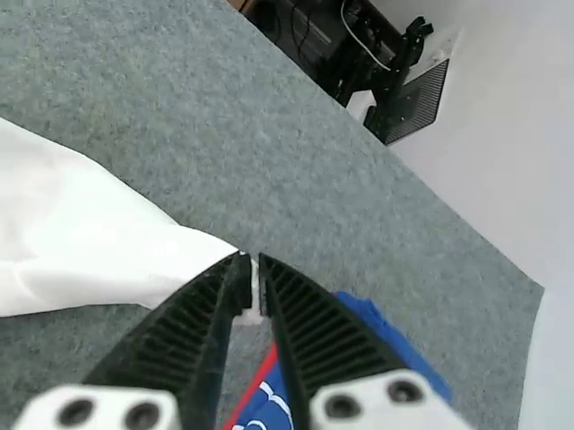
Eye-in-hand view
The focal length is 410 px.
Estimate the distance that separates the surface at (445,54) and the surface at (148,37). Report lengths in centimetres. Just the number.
136.9

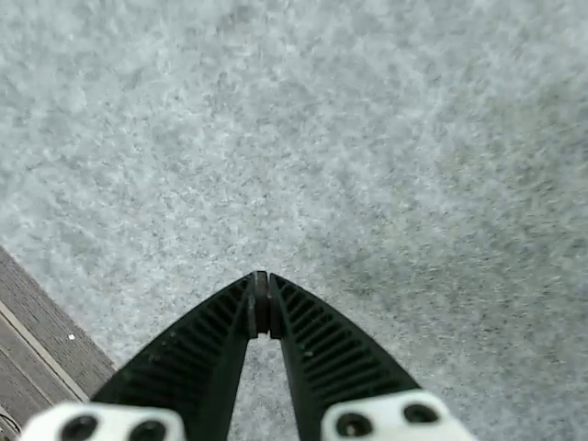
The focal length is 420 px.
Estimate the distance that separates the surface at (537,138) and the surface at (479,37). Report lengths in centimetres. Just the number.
3.8

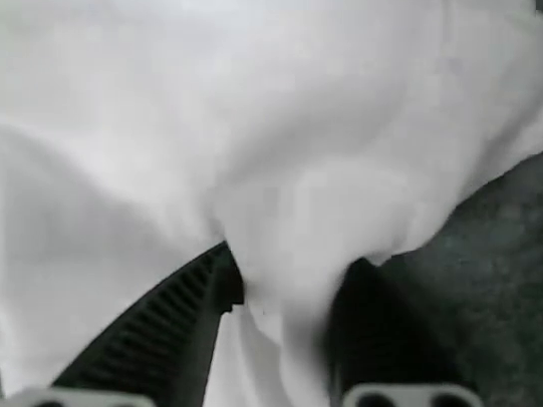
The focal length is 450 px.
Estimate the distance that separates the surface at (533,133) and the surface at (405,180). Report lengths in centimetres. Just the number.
2.9

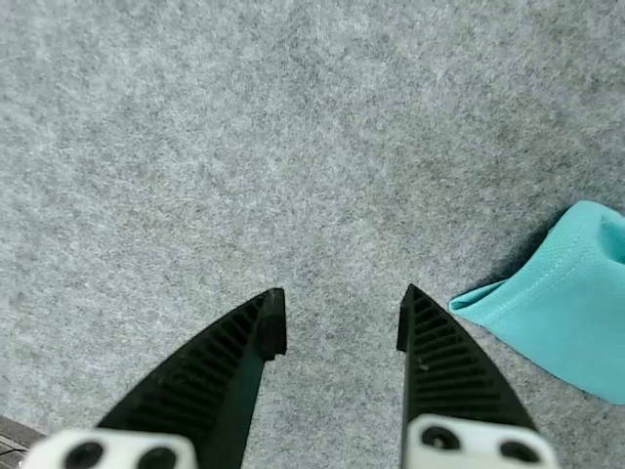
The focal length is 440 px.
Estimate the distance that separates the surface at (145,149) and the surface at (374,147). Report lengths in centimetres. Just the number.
10.3

